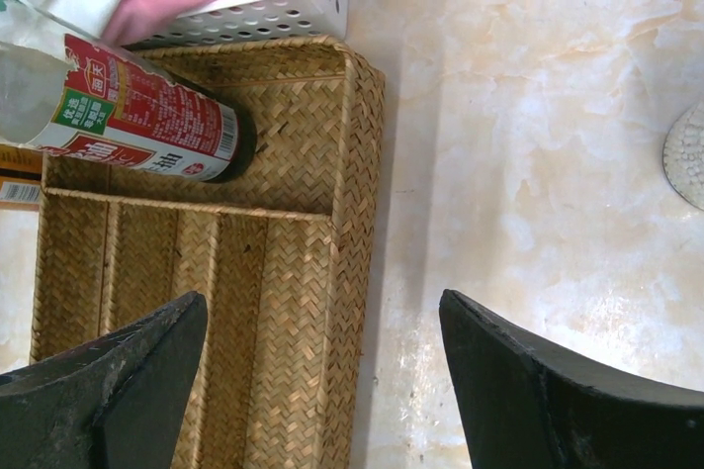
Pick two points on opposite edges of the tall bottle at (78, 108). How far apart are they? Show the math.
Actual size ≈ 6.0 cm
Edge pixels: (70, 156), (92, 33)
Apparent size = √((92 − 70)² + (156 − 33)²) = 125 px
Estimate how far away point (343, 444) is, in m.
0.274
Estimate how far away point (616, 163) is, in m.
0.238
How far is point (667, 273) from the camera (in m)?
0.228
